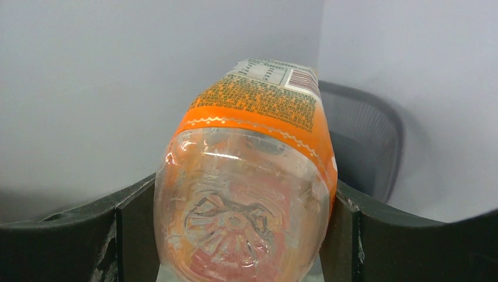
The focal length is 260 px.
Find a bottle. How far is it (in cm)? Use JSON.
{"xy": [246, 176], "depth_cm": 8.7}
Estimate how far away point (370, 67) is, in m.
0.45
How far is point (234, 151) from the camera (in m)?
0.09
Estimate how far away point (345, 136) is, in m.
0.48
